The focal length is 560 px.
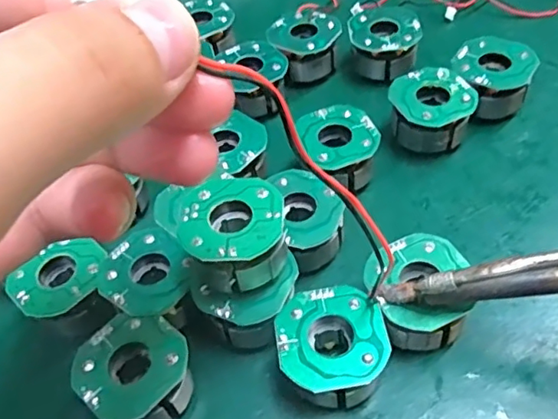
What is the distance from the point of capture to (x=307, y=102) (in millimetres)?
250

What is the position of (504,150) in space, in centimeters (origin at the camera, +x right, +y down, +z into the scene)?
(8.8, -2.3, 21.8)

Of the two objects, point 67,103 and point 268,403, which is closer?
point 67,103

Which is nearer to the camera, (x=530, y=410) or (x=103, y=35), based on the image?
(x=103, y=35)

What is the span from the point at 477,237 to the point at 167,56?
14.6cm

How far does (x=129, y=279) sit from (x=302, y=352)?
0.06 metres

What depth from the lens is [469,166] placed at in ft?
0.70

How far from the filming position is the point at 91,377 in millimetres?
154

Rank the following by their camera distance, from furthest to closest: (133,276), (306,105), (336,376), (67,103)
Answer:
(306,105), (133,276), (336,376), (67,103)

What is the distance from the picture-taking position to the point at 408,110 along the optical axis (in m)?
0.21

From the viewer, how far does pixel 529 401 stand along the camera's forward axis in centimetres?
15.9

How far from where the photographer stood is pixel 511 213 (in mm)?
199

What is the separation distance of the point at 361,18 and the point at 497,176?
0.306ft

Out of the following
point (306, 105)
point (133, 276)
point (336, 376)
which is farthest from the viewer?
point (306, 105)

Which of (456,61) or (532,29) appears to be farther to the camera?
(532,29)

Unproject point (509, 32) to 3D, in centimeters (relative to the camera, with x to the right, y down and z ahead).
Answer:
(10.9, -8.3, 26.2)

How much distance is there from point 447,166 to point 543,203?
0.04 m

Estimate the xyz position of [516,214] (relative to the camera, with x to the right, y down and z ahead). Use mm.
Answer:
(85, 2, 198)

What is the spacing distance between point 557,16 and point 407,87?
10.9cm

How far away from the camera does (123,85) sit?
69mm

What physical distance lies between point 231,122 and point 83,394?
10.9cm

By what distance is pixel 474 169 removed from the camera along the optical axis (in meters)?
0.21

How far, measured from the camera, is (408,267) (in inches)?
6.49
